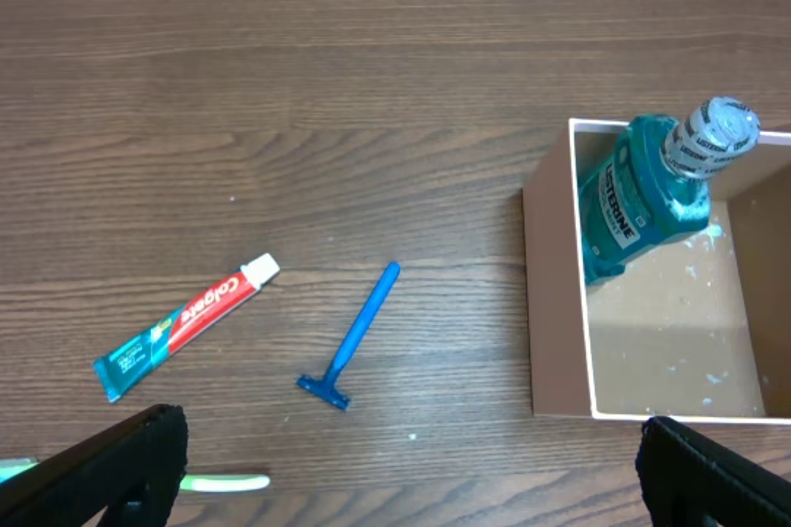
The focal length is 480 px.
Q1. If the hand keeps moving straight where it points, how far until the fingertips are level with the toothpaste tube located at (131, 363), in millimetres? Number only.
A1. 198

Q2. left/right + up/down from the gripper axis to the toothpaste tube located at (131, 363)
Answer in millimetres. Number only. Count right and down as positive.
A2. [-198, 138]

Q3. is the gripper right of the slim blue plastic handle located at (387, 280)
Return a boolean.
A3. true

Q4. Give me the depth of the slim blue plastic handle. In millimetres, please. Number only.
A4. 363

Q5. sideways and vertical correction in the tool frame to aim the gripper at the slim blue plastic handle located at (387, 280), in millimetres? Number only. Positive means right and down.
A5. [-17, 98]

